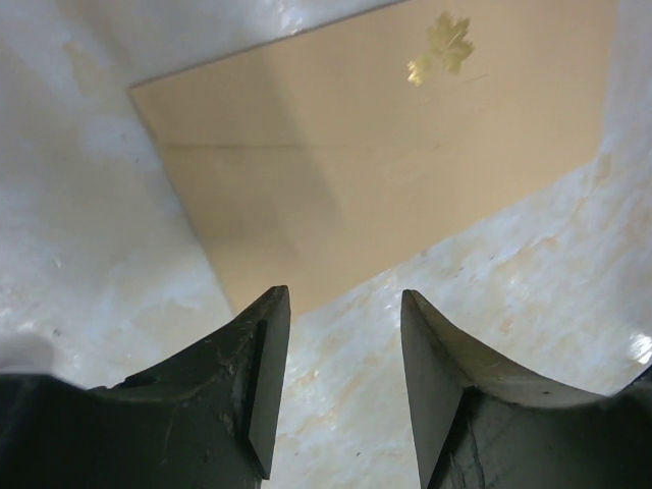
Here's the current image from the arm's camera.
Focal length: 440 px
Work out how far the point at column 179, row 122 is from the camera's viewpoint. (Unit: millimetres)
146 mm
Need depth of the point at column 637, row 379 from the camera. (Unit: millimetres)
429 mm
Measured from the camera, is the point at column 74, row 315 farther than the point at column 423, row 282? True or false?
False
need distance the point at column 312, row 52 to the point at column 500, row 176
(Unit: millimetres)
120 mm
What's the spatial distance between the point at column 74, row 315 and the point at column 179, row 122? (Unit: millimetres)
77 mm
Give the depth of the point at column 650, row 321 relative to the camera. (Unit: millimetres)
383 mm
